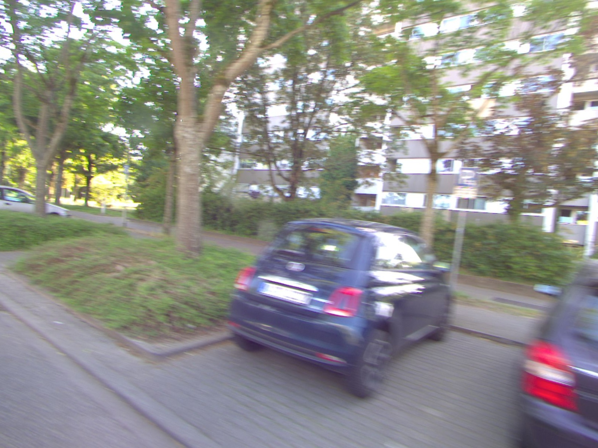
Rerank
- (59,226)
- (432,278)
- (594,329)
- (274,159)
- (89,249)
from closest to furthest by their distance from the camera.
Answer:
(594,329) → (432,278) → (89,249) → (59,226) → (274,159)

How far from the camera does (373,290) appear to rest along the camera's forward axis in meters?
3.17

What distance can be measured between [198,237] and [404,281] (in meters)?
4.22

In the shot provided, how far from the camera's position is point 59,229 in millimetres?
9987

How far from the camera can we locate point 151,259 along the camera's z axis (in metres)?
5.93

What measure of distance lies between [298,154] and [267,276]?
656 inches

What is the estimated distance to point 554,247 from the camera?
407 inches

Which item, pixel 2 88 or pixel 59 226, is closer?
pixel 59 226

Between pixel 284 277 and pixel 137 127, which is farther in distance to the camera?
pixel 137 127

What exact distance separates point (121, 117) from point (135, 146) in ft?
73.5

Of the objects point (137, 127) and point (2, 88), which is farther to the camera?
point (137, 127)

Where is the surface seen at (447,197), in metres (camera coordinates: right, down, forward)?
(12.61, -2.16, 30.91)

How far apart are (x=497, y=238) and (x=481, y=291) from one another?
222 centimetres

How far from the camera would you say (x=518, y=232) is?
10943 mm

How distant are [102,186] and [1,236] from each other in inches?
1389

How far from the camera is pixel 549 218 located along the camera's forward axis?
84.6ft

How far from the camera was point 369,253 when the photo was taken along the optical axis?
3360 mm

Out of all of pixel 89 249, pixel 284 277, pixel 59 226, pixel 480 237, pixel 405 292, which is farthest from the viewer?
pixel 480 237

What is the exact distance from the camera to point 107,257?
5549 mm

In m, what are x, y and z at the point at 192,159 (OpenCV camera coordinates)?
(-1.87, -1.10, 6.60)

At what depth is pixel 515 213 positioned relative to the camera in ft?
38.2

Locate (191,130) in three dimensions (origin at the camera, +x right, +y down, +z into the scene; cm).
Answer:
(-188, -157, 655)

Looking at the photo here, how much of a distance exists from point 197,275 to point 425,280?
3.08 meters
